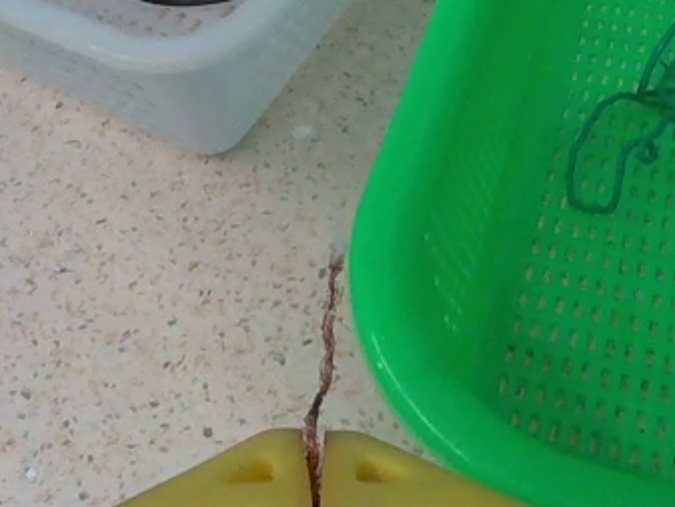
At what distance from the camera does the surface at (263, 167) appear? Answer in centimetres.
33.8
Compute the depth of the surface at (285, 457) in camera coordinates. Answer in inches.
3.4
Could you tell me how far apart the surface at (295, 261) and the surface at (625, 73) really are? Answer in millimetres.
173
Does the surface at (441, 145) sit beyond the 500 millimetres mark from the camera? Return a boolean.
False
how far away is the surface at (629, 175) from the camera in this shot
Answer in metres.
0.322
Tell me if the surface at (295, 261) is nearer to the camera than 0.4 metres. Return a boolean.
True
